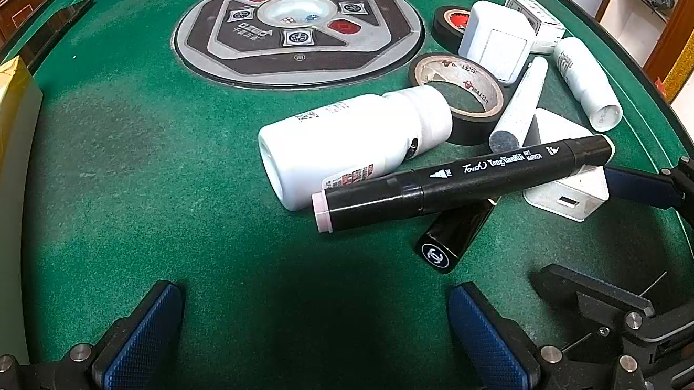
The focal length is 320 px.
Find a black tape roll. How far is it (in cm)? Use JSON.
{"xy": [451, 23], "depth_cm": 19.2}
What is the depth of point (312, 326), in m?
0.11
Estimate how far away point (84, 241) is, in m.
0.12
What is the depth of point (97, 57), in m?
0.20
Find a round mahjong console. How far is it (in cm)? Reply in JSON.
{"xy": [299, 28], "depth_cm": 20.7}
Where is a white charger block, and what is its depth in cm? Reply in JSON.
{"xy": [566, 194], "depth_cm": 11.7}
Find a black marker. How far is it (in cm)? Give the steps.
Pixel: (462, 182)
Edges: (459, 159), (468, 201)
Size in pixels = √((468 − 459)² + (201 − 159)²) = 43 px
Actual size ≈ 1.5 cm
Depth = focal length × actual size ÷ size in pixels = 320 × 1.5 ÷ 43 = 11.2 cm
